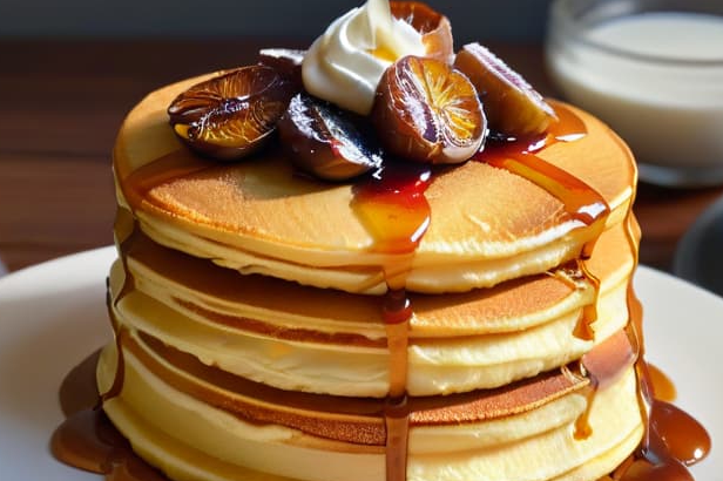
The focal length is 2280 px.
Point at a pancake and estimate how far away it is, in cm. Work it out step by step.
Location: (377, 329)
Endpoints: (108, 310), (637, 344)
Apparent span = √((637 - 108)² + (344 - 310)²) = 530 px
Physical span ≈ 11.4 cm
Distance = focal length × physical span / apparent span = 2280 × 11.4 / 530 = 49.0 cm
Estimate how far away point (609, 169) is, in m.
0.510
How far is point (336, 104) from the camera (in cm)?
51.0
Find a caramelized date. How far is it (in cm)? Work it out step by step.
Location: (230, 112)
Endpoints: (175, 134), (295, 85)
Apparent span = √((295 - 175)² + (134 - 85)²) = 130 px
Physical span ≈ 2.9 cm
Distance = focal length × physical span / apparent span = 2280 × 2.9 / 130 = 50.9 cm
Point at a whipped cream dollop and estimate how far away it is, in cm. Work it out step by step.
Location: (358, 54)
Endpoints: (315, 95), (397, 19)
Apparent span = √((397 - 315)² + (95 - 19)²) = 112 px
Physical span ≈ 2.5 cm
Distance = focal length × physical span / apparent span = 2280 × 2.5 / 112 = 50.9 cm
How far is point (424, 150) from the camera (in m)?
0.495
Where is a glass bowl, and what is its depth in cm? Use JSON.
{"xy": [695, 66], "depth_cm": 71.5}
